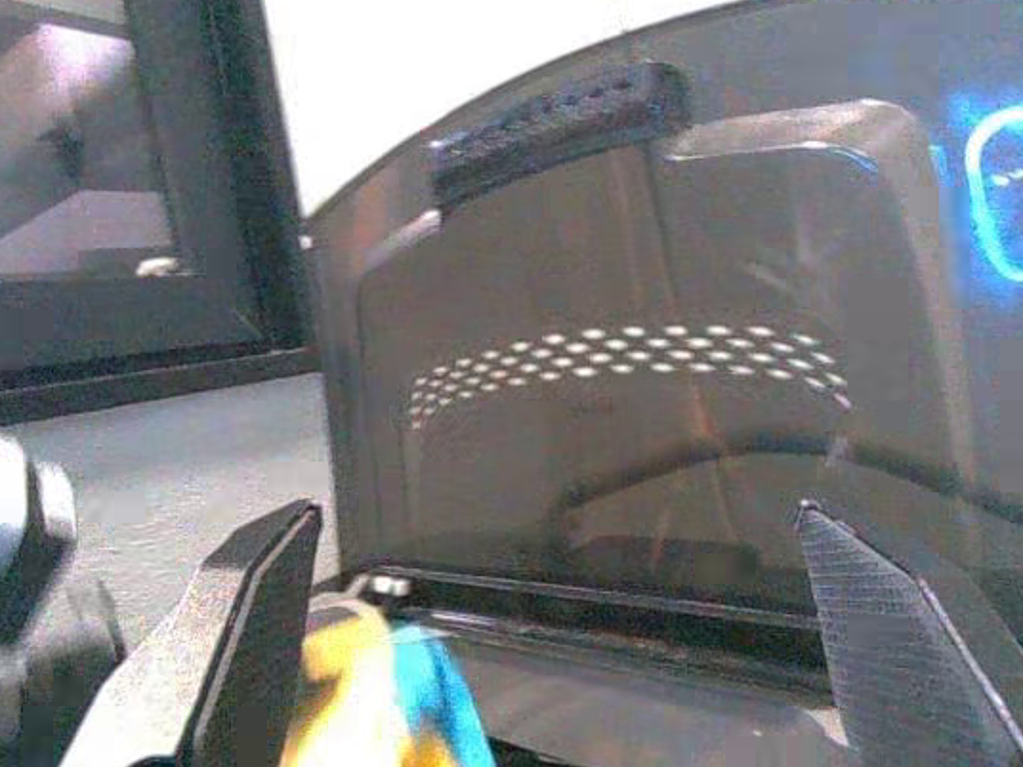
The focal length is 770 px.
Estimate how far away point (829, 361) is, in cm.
32.7
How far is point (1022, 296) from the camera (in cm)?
27.5
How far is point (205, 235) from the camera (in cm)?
67.2
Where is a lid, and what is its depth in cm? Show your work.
Position in the image: (678, 331)
Endpoints: (673, 23), (709, 606)
Size in the image = √((709 - 673)² + (606 - 23)²) = 584 px
Actual size ≈ 27.8 cm
Distance from the camera = focal length · actual size / size in the image = 770 · 27.8 / 584 = 36.7 cm
